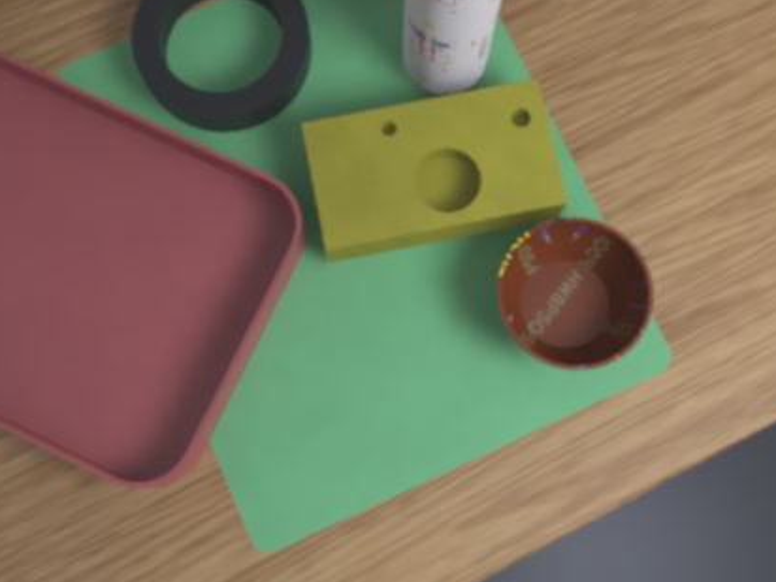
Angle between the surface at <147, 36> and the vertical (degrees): 88
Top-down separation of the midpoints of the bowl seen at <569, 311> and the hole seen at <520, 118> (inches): 4.3
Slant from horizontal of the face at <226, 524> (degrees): 0
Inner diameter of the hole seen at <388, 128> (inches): 0.4
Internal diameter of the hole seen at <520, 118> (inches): 0.5
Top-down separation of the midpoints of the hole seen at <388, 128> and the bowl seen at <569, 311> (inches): 5.7
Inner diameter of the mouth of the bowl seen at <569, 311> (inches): 3.3
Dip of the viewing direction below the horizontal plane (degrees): 79
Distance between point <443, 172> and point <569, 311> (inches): 4.5
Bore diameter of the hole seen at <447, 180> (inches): 1.6
